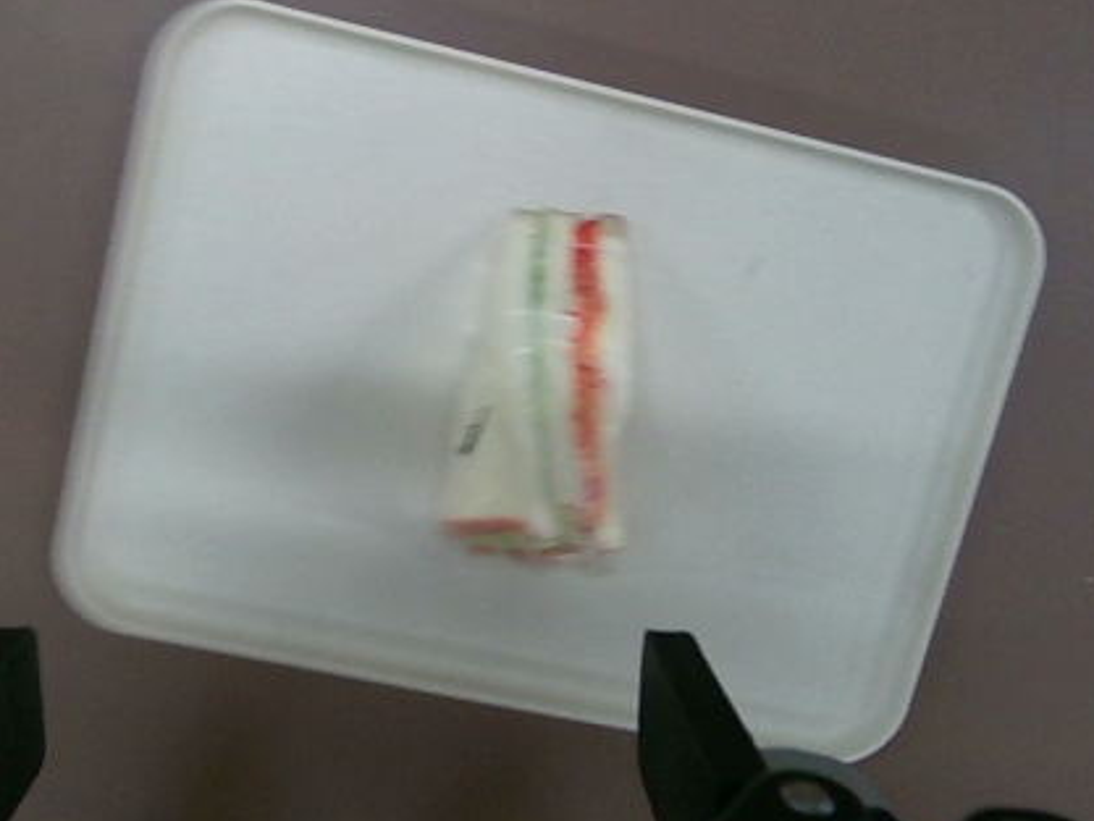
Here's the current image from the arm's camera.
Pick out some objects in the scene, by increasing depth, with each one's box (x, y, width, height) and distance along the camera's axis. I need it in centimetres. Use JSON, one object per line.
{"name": "clear plastic object", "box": [441, 210, 191, 351], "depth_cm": 40.6}
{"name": "white plastic tray", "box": [55, 0, 989, 758], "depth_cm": 43.3}

